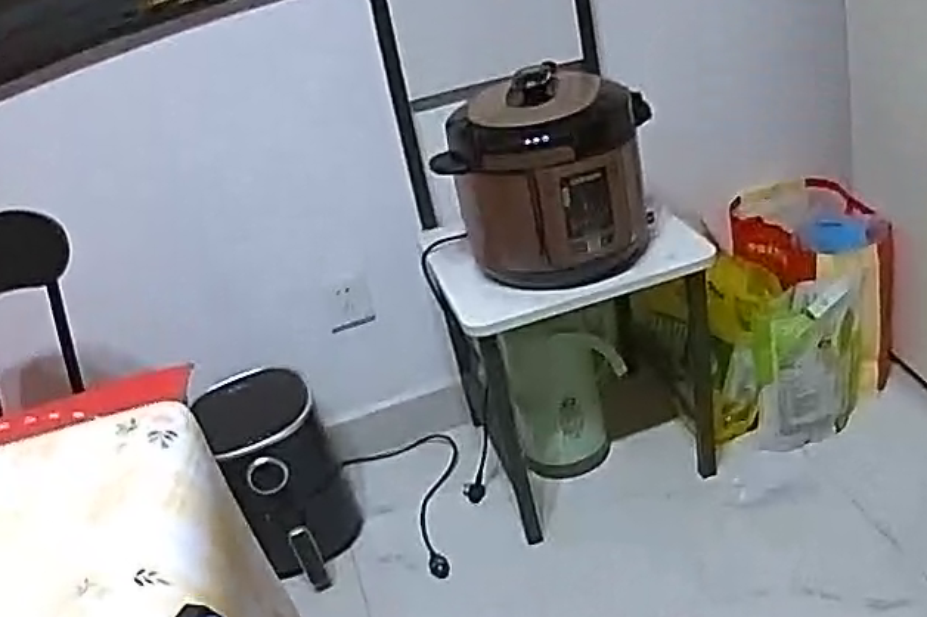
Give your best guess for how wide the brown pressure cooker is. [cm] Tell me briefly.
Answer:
That'd be about 29.0 cm.
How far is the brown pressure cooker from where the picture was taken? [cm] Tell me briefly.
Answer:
Roughly 118.0 cm.
